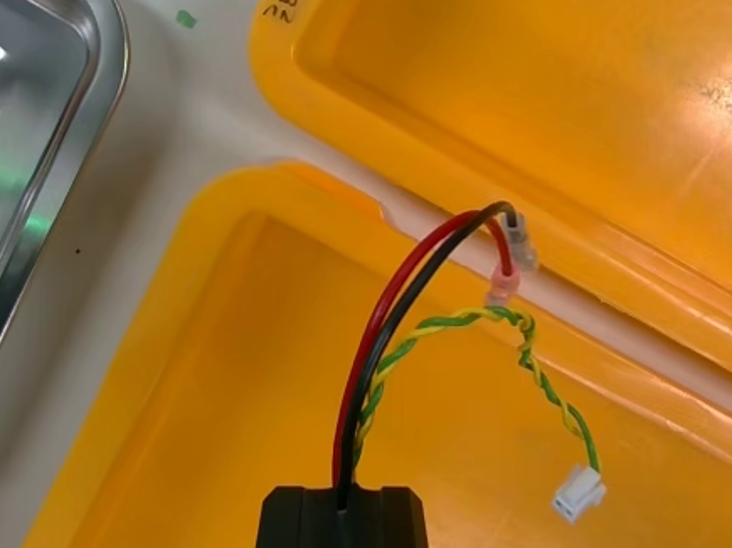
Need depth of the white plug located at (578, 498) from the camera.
284 millimeters
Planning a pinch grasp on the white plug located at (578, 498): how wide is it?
16 millimeters
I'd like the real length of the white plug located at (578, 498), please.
26 millimeters
